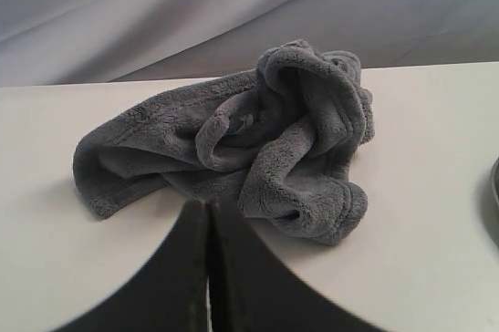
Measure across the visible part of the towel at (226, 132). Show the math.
Real span ≈ 23.8 cm
Opposite edges: (113, 119), (356, 147)
Span in pixels = sqrt((356 - 113)^2 + (147 - 119)^2) = 245 px
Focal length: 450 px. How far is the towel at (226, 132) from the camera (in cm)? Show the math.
Distance = focal length * real span / span in pixels = 450 * 23.8 / 245 = 43.7 cm
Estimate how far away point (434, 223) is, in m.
0.389
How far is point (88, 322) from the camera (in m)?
0.061
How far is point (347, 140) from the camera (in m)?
0.430
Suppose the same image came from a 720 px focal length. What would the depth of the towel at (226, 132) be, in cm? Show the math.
Distance = focal length * real span / span in pixels = 720 * 23.8 / 245 = 69.9 cm
